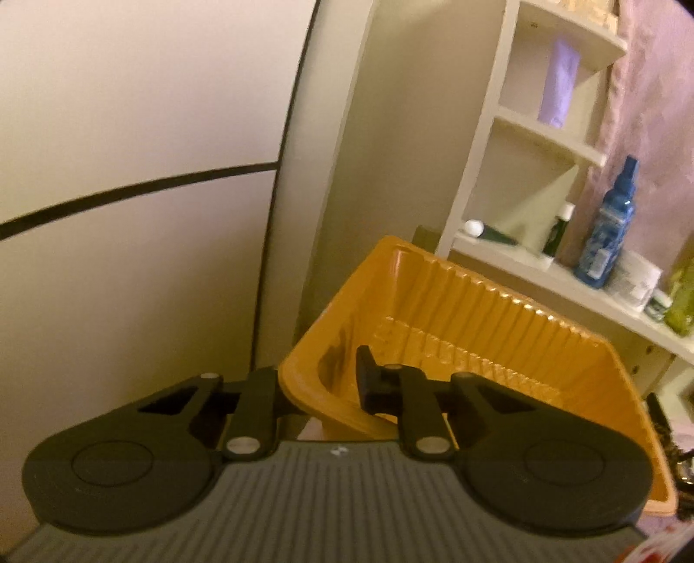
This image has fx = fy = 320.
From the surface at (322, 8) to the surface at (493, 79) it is 22 cm.
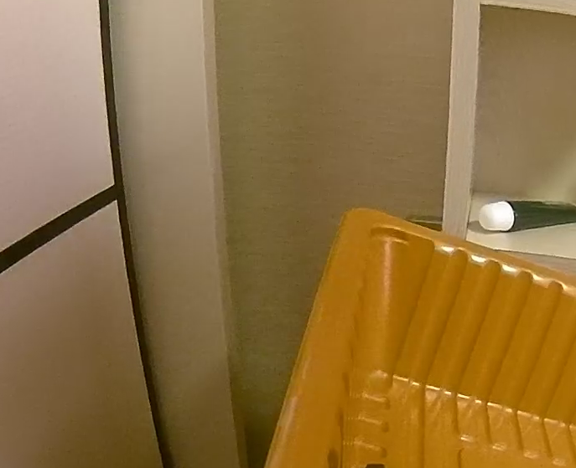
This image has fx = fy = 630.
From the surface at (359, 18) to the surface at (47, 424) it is 31 cm.
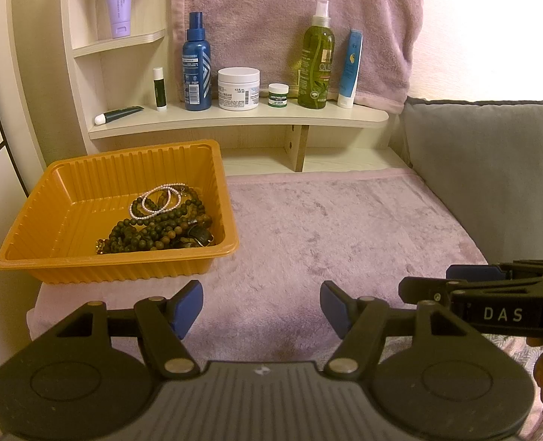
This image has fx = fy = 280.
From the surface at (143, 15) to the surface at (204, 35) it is 12 cm.
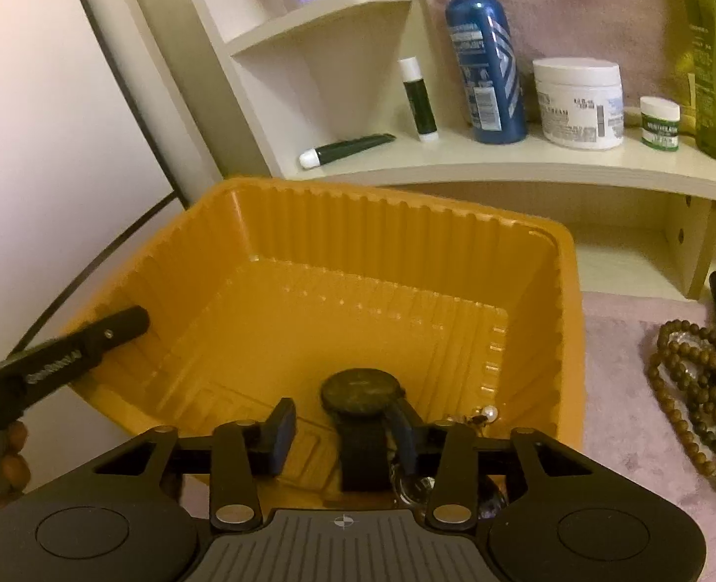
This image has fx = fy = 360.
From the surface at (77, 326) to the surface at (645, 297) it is 38 cm.
